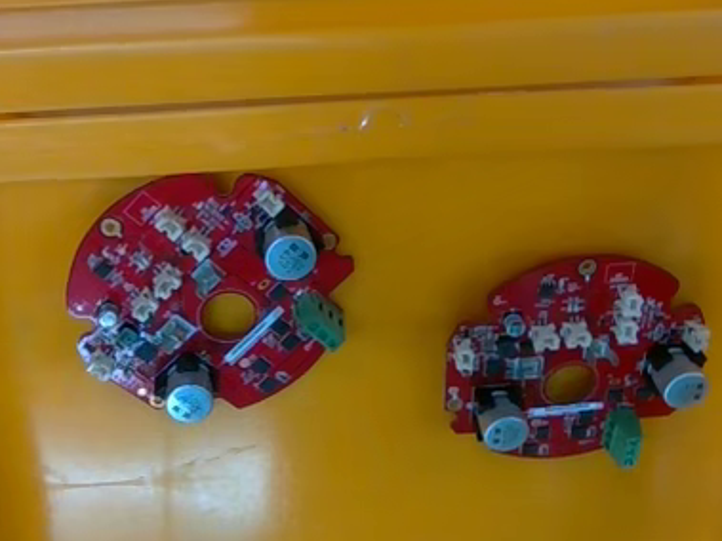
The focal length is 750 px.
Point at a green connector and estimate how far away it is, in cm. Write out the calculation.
Location: (317, 317)
Endpoints: (294, 305), (343, 334)
Size in the image = sqrt((343 - 294)^2 + (334 - 305)^2) = 57 px
Actual size ≈ 1.9 cm
Depth = focal length * actual size / size in the image = 750 * 1.9 / 57 = 25.0 cm
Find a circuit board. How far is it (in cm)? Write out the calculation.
Location: (145, 279)
Endpoints: (67, 290), (332, 290)
Size in the image = 332 - 67 = 265 px
Actual size ≈ 8.8 cm
Depth = focal length * actual size / size in the image = 750 * 8.8 / 265 = 24.9 cm
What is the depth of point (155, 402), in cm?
26.7
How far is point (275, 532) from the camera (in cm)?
30.1
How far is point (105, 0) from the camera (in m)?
0.223
